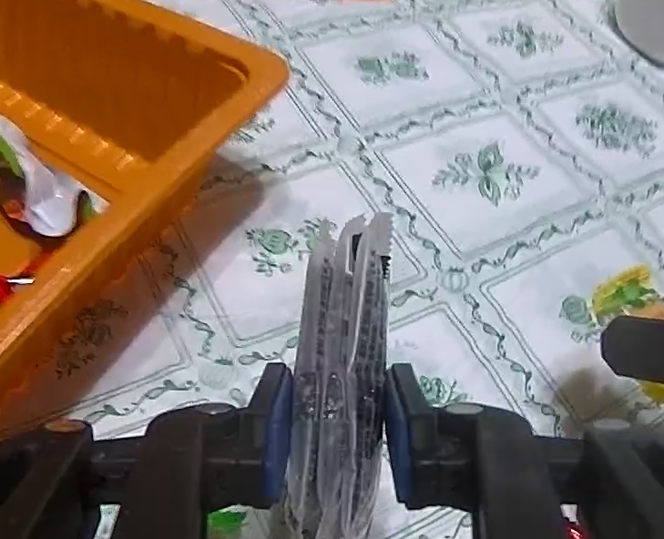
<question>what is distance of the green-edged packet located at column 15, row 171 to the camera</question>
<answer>9.9 inches</answer>
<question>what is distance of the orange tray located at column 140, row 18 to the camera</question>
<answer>10.3 inches</answer>
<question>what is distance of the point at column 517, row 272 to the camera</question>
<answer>11.2 inches</answer>
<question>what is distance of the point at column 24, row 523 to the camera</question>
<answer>2.7 inches</answer>
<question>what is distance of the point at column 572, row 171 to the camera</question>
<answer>12.8 inches</answer>
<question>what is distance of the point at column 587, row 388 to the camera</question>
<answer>10.0 inches</answer>
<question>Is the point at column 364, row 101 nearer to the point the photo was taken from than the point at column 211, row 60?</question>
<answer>No</answer>
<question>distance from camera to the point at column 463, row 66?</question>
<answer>14.5 inches</answer>
